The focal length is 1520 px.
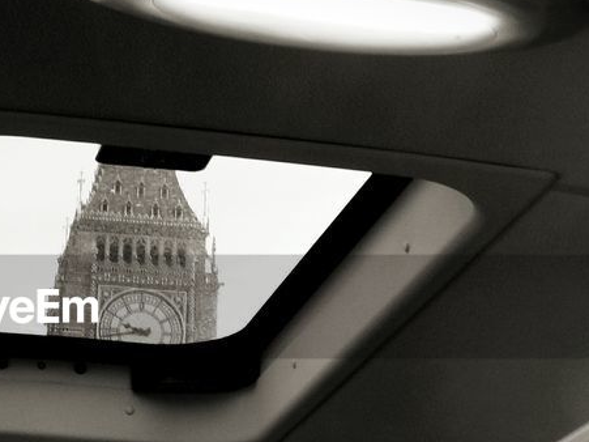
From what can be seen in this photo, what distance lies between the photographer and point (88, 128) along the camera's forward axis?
2.58 metres

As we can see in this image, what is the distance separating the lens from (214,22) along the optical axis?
88.5 inches

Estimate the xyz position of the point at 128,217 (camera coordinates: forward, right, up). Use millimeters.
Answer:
(3133, -344, 7)

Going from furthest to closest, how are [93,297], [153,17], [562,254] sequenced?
1. [93,297]
2. [562,254]
3. [153,17]

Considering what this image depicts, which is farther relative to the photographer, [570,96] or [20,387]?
[20,387]

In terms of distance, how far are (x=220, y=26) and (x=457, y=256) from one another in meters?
1.02

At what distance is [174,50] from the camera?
236 centimetres

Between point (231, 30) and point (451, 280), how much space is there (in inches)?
43.7

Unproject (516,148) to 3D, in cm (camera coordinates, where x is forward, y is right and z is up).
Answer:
(268, 38, 12)

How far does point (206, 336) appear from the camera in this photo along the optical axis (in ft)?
13.1

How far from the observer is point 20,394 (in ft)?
13.3

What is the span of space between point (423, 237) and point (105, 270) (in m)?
0.77

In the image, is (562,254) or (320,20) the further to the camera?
(562,254)

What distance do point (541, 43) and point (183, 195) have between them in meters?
1.02

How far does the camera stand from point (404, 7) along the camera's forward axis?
7.38 feet

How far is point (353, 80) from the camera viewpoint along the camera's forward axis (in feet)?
8.07

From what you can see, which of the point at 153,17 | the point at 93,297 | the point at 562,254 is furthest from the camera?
the point at 93,297

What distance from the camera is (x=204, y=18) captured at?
2.24 metres

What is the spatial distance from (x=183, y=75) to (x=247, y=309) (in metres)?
1.48

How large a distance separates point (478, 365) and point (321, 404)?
0.47 m

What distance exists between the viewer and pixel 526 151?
2692mm

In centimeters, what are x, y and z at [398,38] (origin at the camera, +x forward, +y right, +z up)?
(231, 15, 27)

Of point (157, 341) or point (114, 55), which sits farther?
point (157, 341)
